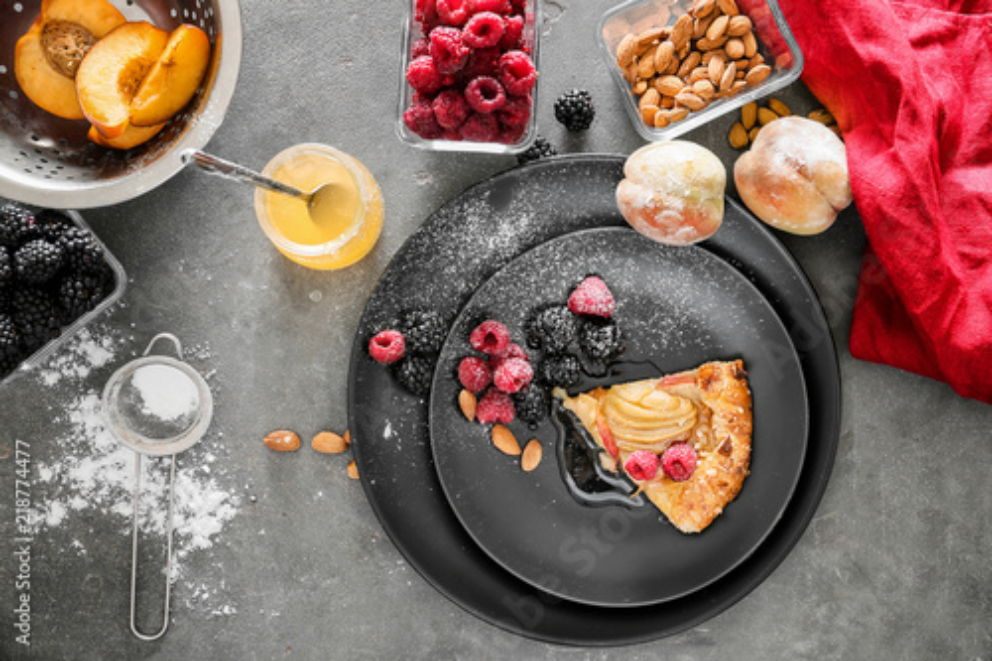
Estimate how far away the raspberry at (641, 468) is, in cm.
73.4
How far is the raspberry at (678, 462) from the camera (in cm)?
73.7
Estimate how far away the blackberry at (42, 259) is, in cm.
70.1
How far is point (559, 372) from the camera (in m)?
0.73
